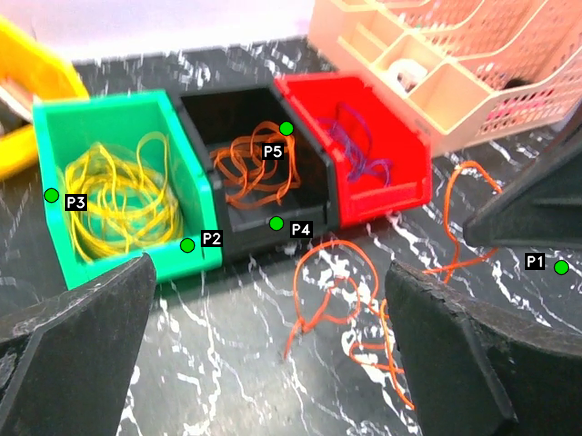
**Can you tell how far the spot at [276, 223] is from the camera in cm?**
Approximately 35.5 centimeters.

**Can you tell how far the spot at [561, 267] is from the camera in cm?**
Approximately 45.3 centimeters.

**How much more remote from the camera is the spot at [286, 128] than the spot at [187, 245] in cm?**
Approximately 9.5 centimeters.

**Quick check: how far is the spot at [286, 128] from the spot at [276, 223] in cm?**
Approximately 11.5 centimeters.

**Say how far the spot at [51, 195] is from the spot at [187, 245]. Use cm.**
Approximately 10.7 centimeters.

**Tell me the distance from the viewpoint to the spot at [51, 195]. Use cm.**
Approximately 28.0 centimeters.

